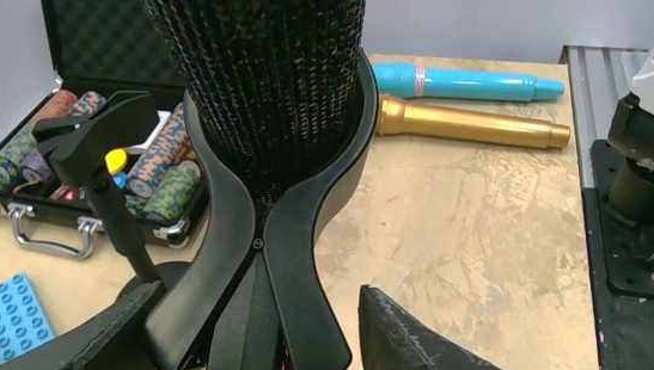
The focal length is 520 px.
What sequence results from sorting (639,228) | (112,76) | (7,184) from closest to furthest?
(639,228) → (7,184) → (112,76)

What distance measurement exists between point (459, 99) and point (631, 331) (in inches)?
13.34

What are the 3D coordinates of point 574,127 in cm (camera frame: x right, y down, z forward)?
(29.0, -6.7, 63.2)

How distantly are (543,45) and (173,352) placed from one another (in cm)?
74.4

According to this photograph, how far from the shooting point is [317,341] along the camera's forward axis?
123mm

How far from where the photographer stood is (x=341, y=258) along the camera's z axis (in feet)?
1.68

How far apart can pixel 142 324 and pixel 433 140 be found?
0.54m

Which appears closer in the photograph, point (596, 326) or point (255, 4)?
point (255, 4)

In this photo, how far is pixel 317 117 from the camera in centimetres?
11.5

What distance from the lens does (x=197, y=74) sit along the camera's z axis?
97mm

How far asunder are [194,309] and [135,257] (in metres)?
0.30

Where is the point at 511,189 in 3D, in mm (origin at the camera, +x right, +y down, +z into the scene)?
(194, 5, 563)

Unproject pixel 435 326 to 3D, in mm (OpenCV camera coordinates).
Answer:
(95, 125, 453)

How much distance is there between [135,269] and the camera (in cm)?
40.9

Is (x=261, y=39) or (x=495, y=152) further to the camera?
(x=495, y=152)

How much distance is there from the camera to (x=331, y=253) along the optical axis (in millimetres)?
514

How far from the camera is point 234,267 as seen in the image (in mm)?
128

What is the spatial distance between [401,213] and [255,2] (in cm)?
48.2

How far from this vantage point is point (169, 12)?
82 millimetres

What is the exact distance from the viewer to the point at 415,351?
0.10 m

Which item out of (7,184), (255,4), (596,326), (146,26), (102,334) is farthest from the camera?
(146,26)

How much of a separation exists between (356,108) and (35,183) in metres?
0.55

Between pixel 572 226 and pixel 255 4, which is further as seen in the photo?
pixel 572 226
